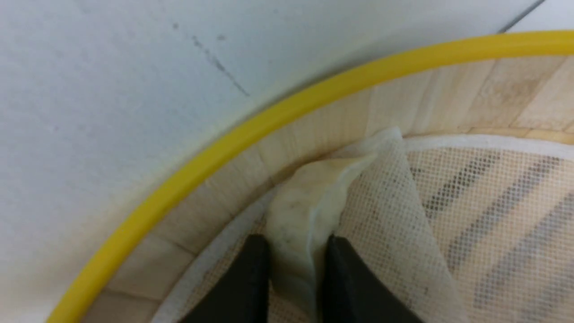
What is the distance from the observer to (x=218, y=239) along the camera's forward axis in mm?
136

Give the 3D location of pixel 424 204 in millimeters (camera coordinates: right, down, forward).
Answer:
(46, 13, 137)

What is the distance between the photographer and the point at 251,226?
5.30 inches

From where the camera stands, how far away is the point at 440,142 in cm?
14.6

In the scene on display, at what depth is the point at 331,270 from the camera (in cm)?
10.0

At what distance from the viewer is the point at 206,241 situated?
0.14 m

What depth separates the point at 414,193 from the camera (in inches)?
5.43

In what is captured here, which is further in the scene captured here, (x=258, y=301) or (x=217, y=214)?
(x=217, y=214)

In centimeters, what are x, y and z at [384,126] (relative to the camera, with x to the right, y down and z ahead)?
(3.3, -1.4, 14.0)

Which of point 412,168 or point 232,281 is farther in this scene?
point 412,168

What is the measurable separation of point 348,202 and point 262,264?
48 millimetres

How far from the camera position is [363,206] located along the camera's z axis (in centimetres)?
13.6

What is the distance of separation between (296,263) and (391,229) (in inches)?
1.57

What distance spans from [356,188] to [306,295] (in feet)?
0.14

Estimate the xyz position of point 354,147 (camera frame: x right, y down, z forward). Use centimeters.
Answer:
(2.3, -0.7, 14.1)

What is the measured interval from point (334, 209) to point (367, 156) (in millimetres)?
25

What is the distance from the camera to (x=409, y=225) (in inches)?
5.23

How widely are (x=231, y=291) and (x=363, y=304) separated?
0.03m

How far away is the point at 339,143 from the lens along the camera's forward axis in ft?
0.46

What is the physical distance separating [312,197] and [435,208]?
4.6 cm
